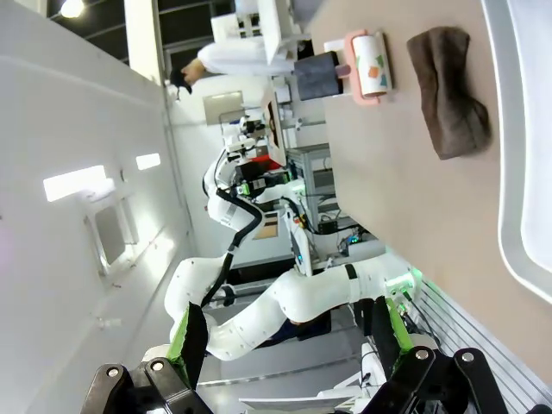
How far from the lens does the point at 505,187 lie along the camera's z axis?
0.254 m

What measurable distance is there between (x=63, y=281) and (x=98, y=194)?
3.534 feet

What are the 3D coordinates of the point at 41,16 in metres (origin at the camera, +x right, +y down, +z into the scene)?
(-1.966, -1.645, 1.705)

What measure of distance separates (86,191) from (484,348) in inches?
117.74

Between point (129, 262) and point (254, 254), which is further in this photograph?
point (254, 254)

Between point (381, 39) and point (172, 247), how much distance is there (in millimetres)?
4802

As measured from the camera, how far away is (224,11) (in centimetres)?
547.1

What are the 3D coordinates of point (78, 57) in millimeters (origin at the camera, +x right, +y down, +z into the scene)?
(-1994, -1573, 2458)

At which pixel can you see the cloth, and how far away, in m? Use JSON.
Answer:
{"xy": [448, 90], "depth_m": 0.308}

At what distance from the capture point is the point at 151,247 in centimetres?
392.7

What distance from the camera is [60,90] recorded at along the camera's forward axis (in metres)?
2.148

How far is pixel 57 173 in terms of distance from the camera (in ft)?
6.804

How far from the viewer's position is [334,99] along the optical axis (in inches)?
33.09

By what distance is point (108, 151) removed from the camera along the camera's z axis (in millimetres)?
3097

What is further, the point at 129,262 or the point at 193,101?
the point at 193,101

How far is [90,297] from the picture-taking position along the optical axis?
2.246 m

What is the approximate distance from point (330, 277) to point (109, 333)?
7.842 ft

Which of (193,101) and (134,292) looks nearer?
(134,292)
